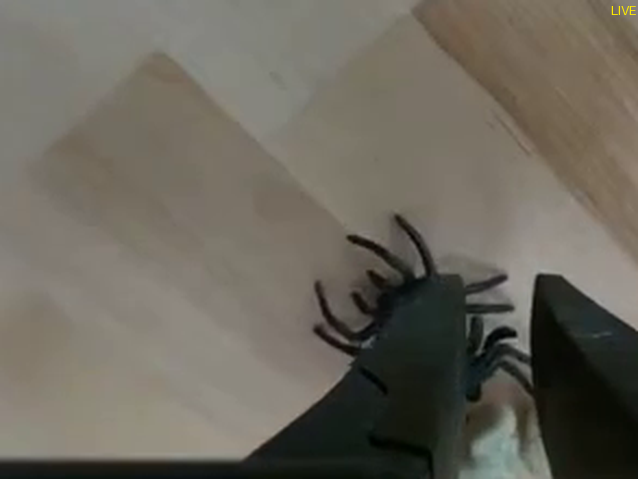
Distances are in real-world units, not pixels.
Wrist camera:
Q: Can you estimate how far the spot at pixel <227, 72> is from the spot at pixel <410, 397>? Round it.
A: approx. 6 centimetres
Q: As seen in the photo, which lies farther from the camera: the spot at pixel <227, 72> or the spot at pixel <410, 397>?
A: the spot at pixel <227, 72>
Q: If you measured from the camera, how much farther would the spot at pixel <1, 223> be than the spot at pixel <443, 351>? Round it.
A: approx. 4 centimetres
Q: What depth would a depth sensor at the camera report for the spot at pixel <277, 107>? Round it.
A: approx. 11 centimetres
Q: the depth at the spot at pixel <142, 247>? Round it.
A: approx. 12 centimetres
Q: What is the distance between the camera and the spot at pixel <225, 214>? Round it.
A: approx. 12 centimetres
